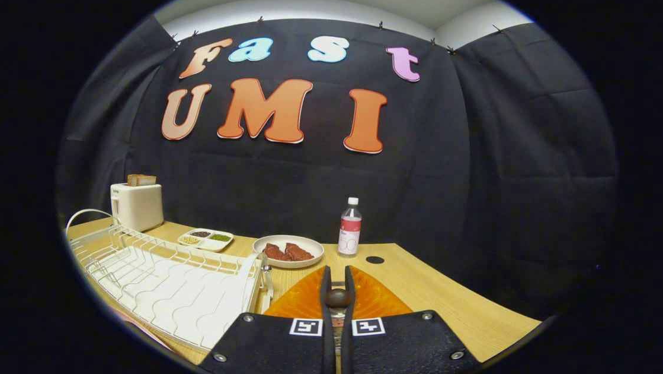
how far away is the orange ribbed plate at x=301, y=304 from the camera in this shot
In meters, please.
Measured from the camera, the orange ribbed plate at x=301, y=304 is 0.084 meters away.
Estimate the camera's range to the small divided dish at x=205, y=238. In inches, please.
In camera coordinates, the small divided dish at x=205, y=238 has a depth of 18.9 inches.
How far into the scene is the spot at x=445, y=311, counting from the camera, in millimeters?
The camera is separated from the spot at x=445, y=311 by 226 millimeters.
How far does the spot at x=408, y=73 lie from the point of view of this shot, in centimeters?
The spot at x=408, y=73 lies at roughly 72.4 centimeters from the camera.
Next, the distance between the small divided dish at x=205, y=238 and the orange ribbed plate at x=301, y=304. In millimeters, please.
The real-world distance between the small divided dish at x=205, y=238 and the orange ribbed plate at x=301, y=304 is approximately 552 millimeters.
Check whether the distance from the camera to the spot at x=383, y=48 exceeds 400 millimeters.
Yes
